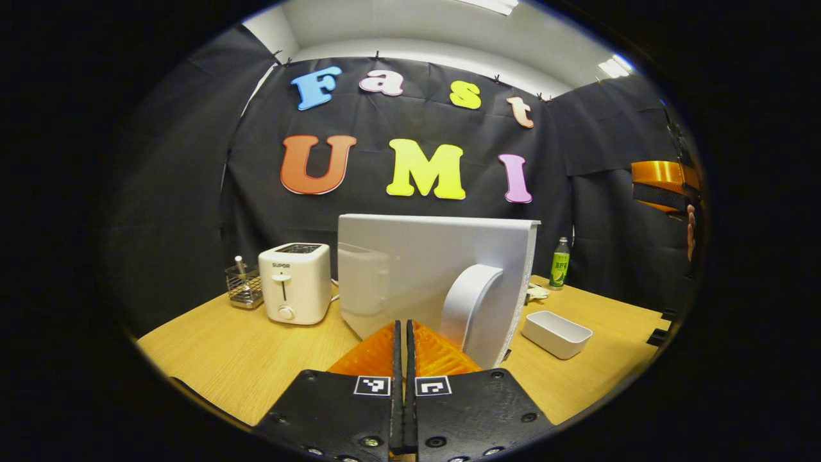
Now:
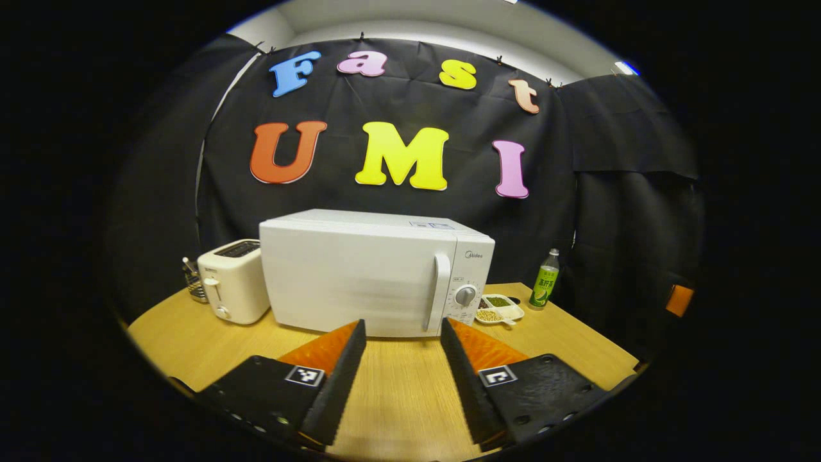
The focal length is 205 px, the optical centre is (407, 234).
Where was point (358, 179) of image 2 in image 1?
[389, 191]
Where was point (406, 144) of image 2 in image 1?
[428, 159]
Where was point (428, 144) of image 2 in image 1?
[447, 159]
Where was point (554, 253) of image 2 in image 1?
[563, 240]
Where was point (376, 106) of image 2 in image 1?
[399, 124]
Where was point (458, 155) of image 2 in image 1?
[472, 168]
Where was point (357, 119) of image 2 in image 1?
[383, 135]
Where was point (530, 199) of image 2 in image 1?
[534, 203]
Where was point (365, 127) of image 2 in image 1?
[392, 143]
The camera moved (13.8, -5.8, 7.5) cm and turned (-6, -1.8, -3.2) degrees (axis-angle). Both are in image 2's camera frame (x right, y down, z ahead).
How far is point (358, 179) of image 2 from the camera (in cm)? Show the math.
Same point in image 1: (389, 191)
Lens distortion: too large to triangulate
Depth by eye: about 67.7 cm
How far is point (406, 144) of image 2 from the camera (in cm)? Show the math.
Same point in image 1: (428, 159)
Lens distortion: too large to triangulate
Depth by eye: about 68.2 cm
